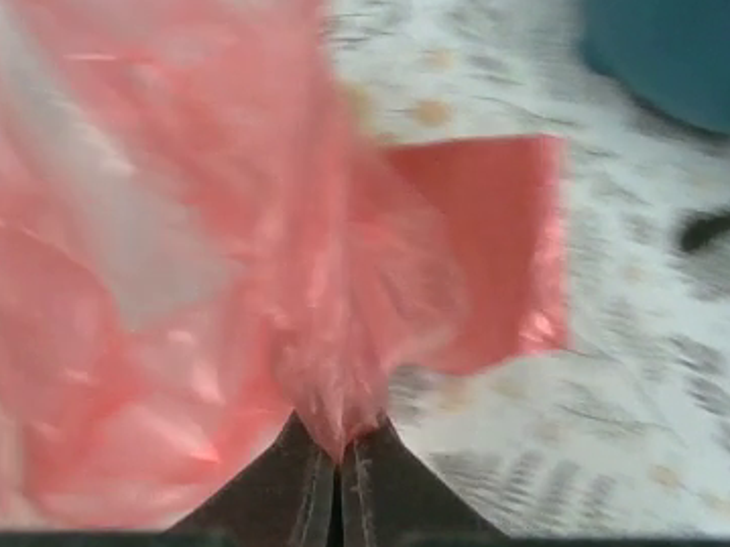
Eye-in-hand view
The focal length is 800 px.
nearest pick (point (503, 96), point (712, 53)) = point (712, 53)
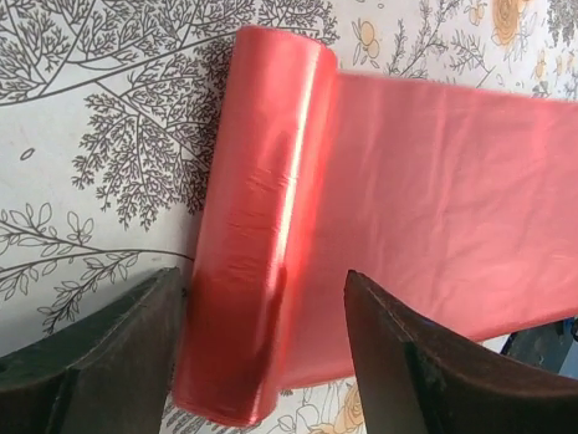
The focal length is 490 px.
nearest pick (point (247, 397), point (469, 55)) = point (247, 397)
